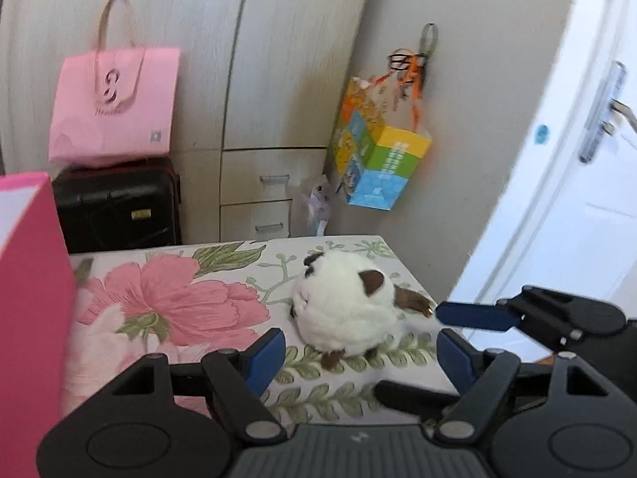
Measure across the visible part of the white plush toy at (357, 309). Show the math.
Actual size: about 7.7 cm
Opposite edges: (317, 252), (381, 342)
Size in the image = sqrt((381 - 317)^2 + (342 - 252)^2) = 110 px
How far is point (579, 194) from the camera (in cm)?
56.1
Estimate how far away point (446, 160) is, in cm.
59.2
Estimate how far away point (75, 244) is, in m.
0.544
